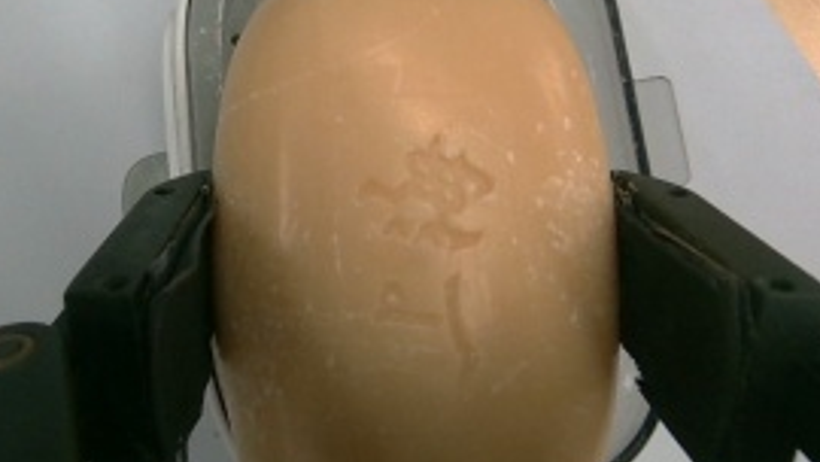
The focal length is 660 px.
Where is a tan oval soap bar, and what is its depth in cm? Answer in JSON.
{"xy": [417, 284], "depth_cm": 7.0}
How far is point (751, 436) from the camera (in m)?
0.067
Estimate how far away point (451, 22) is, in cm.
7.7
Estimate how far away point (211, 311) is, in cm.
8.4
